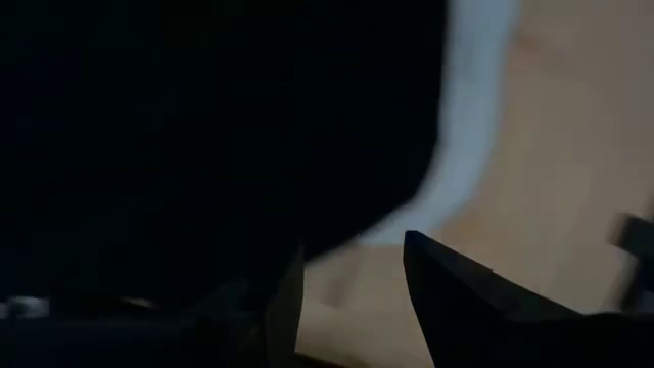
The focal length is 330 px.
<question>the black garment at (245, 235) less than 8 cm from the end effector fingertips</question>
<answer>no</answer>
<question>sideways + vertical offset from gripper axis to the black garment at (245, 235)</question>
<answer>left: 6.9 cm, then down: 5.5 cm</answer>
